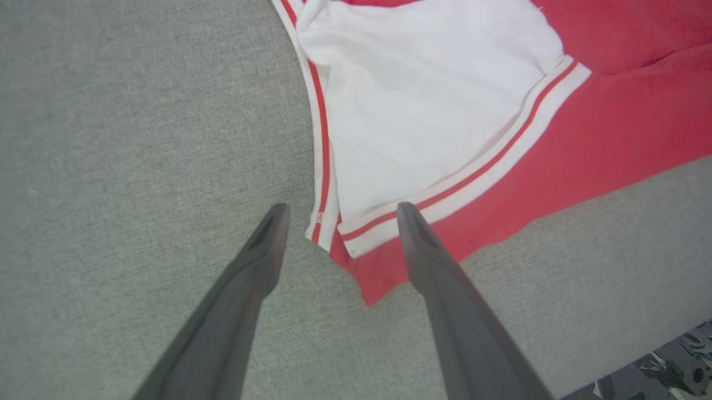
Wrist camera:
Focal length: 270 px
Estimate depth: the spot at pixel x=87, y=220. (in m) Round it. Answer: 0.14 m
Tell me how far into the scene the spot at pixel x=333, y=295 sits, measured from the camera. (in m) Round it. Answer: 0.15 m
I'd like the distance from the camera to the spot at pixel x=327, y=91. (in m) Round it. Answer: 0.15 m
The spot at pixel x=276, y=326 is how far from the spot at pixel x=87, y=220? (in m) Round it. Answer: 0.12 m
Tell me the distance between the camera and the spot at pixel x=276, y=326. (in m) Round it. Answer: 0.15 m
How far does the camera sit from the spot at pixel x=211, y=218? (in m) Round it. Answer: 0.14 m
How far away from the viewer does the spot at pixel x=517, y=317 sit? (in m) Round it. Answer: 0.17 m
